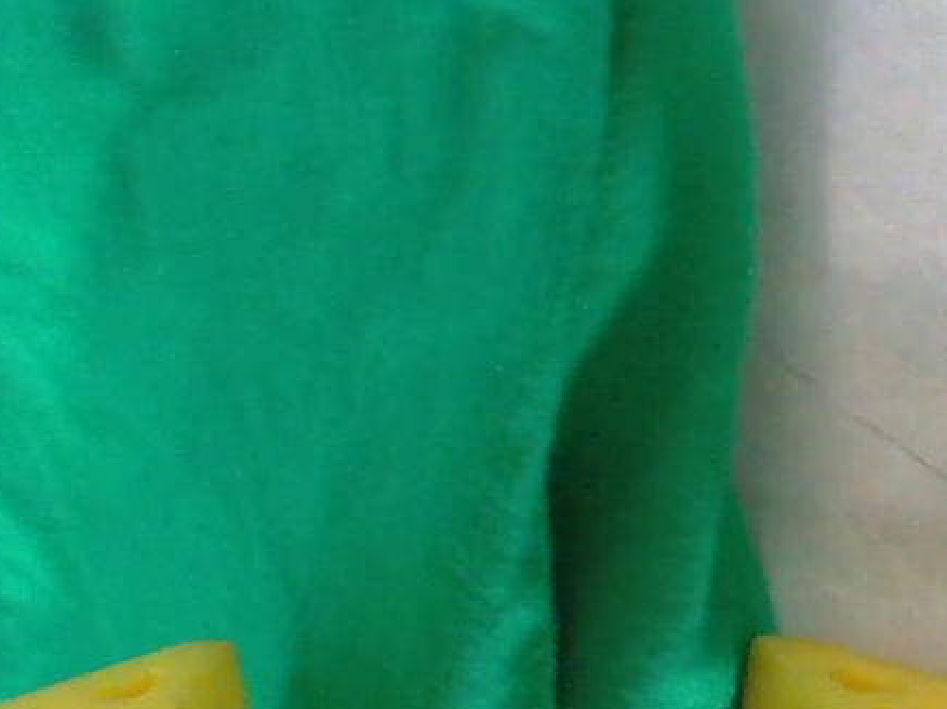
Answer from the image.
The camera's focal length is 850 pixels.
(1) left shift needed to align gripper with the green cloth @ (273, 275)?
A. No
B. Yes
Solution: B
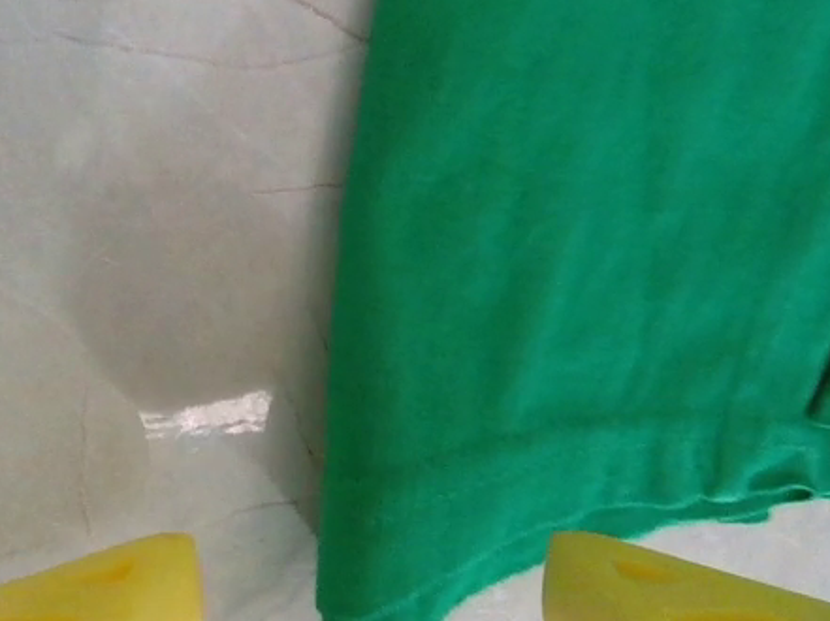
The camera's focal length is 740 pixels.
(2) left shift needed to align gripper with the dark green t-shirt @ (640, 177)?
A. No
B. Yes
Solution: A
